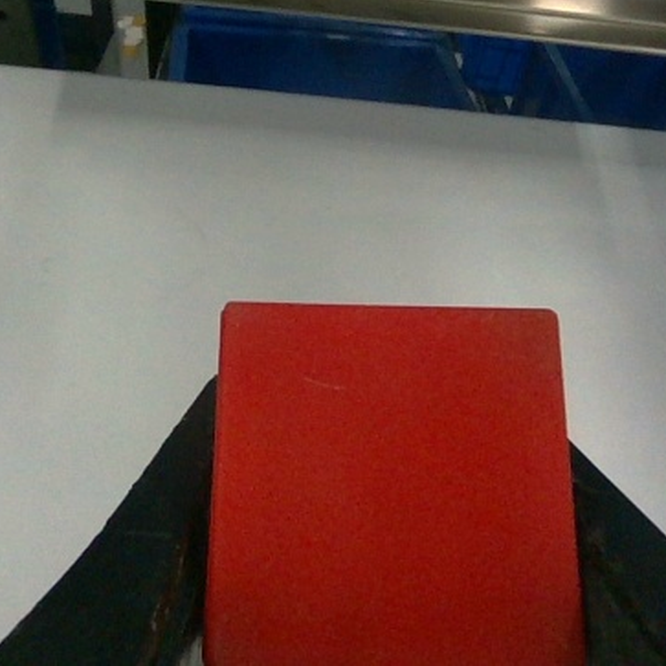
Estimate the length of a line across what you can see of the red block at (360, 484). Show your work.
Actual size ~ 3.5 cm
Endpoints: (215, 484), (571, 484)
Apparent size = 571 - 215 = 356 px
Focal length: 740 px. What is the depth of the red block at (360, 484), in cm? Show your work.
Distance = focal length * actual size / apparent size = 740 * 3.5 / 356 = 7.3 cm
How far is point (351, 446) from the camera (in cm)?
7.2
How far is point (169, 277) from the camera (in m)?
0.356
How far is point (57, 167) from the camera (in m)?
0.394
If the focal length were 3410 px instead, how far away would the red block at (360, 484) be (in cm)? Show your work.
Distance = focal length * actual size / apparent size = 3410 * 3.5 / 356 = 33.5 cm
